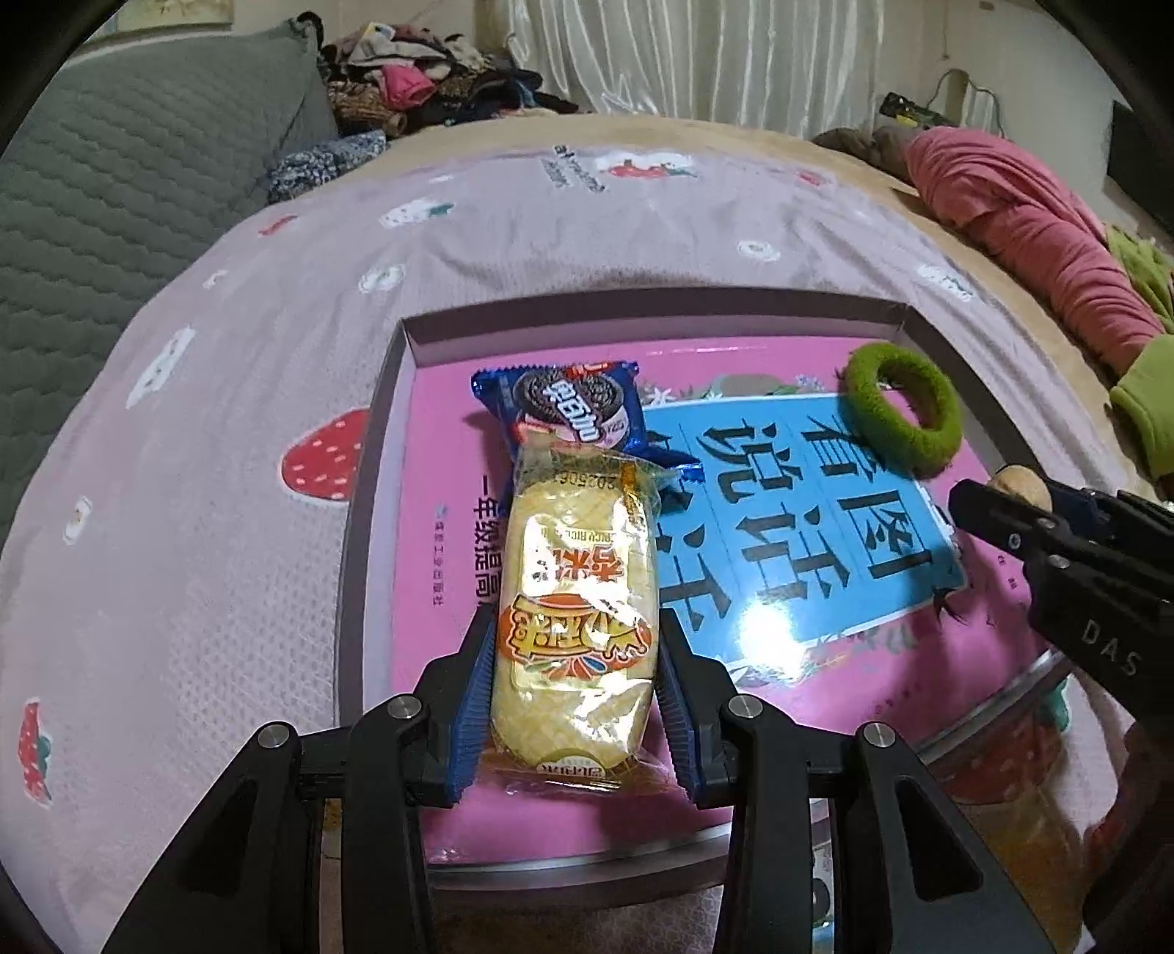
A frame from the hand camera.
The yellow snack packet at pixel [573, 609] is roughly 4.0 cm across.
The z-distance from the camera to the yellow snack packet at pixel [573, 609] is 10.7 cm.
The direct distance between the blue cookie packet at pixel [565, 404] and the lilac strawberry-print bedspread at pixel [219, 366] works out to 25.3 cm.
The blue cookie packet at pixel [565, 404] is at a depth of 16.2 cm.
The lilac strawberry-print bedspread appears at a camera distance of 22.5 cm.
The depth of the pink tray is 19.4 cm.
